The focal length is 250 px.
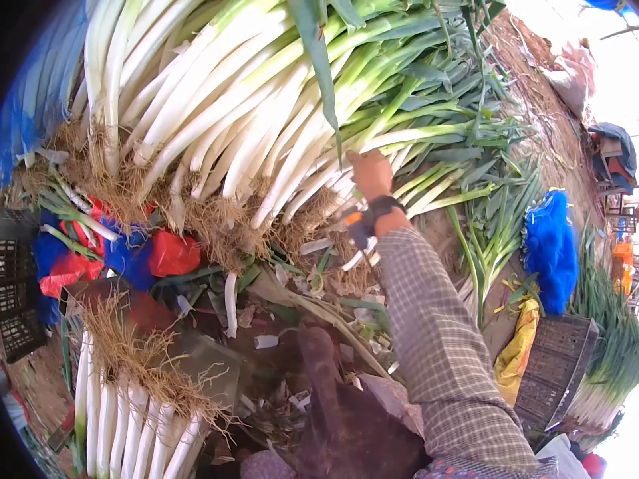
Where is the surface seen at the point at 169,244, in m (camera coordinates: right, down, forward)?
(-0.313, 0.006, 0.443)

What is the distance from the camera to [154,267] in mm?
415

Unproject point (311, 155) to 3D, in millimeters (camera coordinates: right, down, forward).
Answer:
(-18, -161, 451)

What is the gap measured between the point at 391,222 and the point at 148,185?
0.357 meters

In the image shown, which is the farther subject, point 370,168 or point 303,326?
point 303,326

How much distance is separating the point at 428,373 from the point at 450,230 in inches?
20.85

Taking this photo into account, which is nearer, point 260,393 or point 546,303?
point 260,393

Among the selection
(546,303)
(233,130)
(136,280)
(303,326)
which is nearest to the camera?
(233,130)

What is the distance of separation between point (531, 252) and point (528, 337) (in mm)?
299

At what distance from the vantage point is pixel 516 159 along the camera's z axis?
26.59 inches

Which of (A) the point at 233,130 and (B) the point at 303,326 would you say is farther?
(B) the point at 303,326

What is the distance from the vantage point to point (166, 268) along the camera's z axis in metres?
0.428

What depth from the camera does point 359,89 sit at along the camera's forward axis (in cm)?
40.1

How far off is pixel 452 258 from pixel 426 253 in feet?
1.287

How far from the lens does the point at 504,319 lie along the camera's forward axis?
25.51 inches

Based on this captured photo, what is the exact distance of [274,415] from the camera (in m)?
0.541

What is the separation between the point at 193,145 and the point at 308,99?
0.192 meters

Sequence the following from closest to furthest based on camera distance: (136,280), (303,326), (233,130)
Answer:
(233,130) → (136,280) → (303,326)

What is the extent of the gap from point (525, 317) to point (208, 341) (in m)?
0.956

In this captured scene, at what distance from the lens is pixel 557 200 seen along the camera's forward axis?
653mm

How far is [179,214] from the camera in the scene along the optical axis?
328mm

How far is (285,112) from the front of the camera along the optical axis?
343 mm

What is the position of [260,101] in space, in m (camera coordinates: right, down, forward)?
(-0.088, -0.195, 0.303)
